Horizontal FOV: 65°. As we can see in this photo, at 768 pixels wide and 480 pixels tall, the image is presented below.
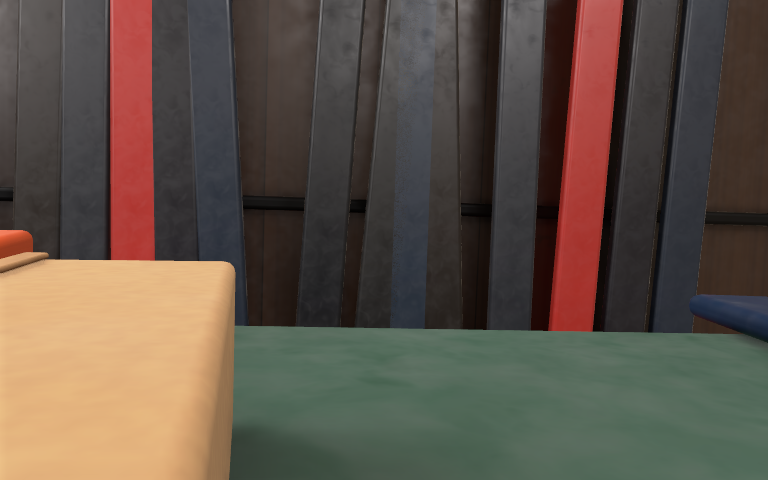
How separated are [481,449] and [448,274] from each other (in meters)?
1.029

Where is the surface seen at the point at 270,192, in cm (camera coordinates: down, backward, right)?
(-10.3, -132.3, -24.7)

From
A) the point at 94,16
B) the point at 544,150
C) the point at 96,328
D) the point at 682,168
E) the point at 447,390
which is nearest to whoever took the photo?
the point at 96,328

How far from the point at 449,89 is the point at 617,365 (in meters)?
0.955

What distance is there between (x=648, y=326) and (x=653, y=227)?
0.214 meters

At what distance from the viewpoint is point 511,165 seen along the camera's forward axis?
122.6 centimetres

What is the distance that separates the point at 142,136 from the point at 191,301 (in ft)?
3.711

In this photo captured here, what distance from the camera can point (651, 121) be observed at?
4.078 feet

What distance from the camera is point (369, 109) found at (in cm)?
132.8

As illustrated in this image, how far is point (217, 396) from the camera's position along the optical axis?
0.272ft

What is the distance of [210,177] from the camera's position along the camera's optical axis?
1178 millimetres

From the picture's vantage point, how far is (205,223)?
3.884ft

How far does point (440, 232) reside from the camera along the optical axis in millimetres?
1223

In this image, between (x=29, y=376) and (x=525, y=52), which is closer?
(x=29, y=376)

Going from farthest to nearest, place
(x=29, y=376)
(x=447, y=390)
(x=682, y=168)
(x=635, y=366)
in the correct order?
(x=682, y=168) → (x=635, y=366) → (x=447, y=390) → (x=29, y=376)

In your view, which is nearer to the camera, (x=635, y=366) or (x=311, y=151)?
(x=635, y=366)

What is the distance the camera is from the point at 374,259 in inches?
47.88

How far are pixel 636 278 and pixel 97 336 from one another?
4.264 ft

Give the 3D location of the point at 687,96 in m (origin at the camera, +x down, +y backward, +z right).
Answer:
(-0.294, -1.245, 0.622)

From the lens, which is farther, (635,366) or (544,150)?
(544,150)

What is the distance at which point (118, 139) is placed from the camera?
115.9 cm

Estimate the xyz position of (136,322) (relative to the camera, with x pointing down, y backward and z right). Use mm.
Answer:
(15, -111, -45)

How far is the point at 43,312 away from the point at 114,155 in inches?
45.29
